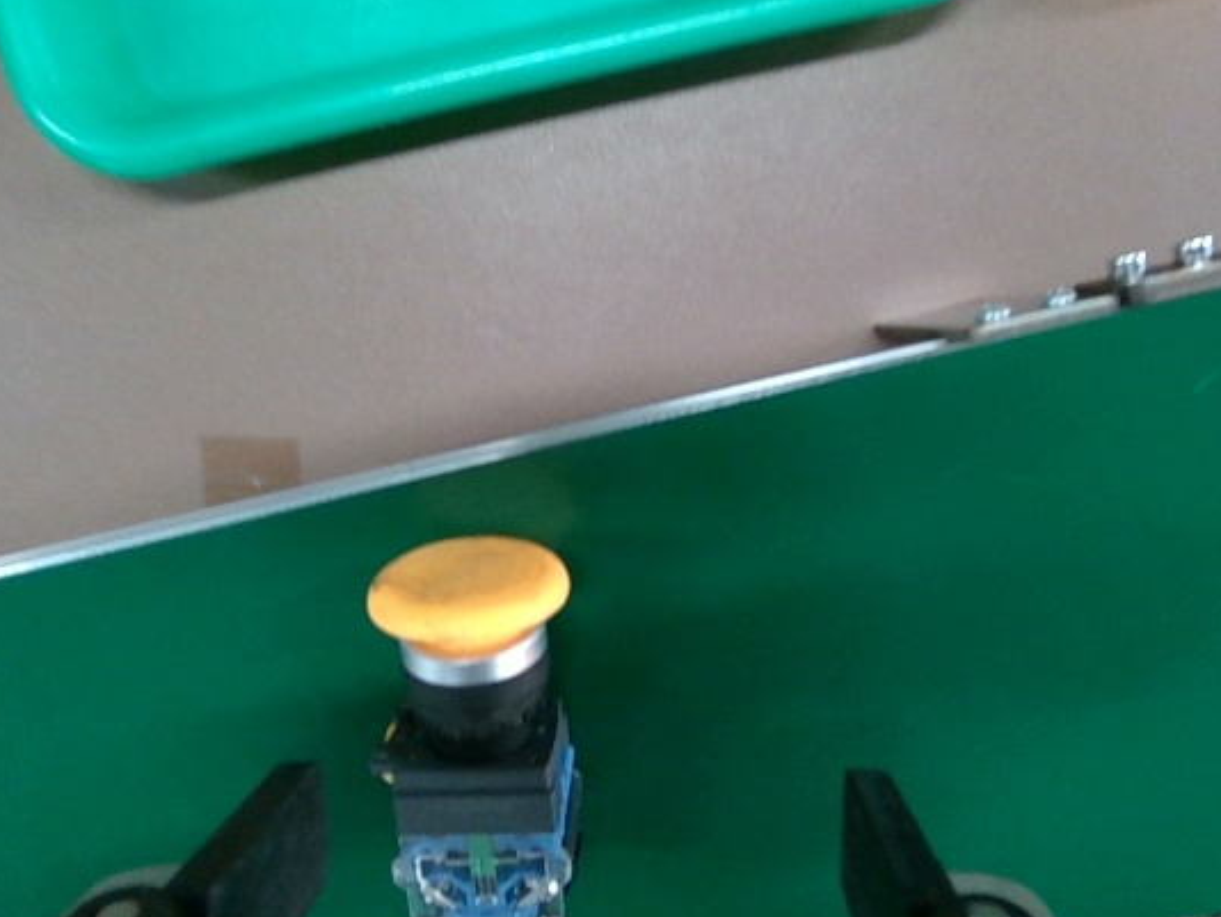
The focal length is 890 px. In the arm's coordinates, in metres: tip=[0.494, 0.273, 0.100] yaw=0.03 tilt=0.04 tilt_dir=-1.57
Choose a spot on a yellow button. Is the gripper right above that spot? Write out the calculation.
Yellow button: pixel (474, 721)
Where the gripper would land: (601, 708)
Gap right in the image ≈ -0.024 m
Gap up in the image ≈ 0.011 m
Image right, in the arm's axes = (cos(yaw), sin(yaw)) = (cos(0.03), sin(0.03)) = (1.000, 0.030)
Image up, in the arm's axes = (-sin(yaw), cos(yaw)) = (-0.030, 1.000)
Move = gap right × image right + gap up × image up = -0.024 × (1.000, 0.030) + 0.011 × (-0.030, 1.000) = (-0.024, 0.010) m
Goal = tip + move = (0.494, 0.273) + (-0.024, 0.010) = (0.470, 0.283) m
Length of the move = √((-0.024)² + 0.010²) = 0.026 m
Lined up (within 0.02 m)? 0.026 ≥ 0.02, so no
